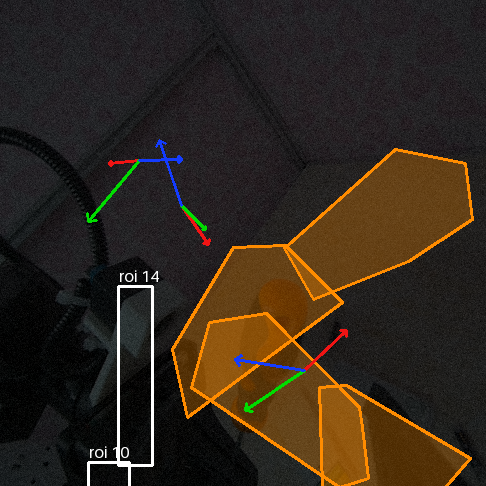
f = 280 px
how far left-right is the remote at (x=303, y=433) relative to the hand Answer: 4.0 cm right
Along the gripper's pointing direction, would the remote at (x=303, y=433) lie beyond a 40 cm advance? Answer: Nope
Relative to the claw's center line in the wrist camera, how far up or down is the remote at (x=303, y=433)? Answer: 27.8 cm down
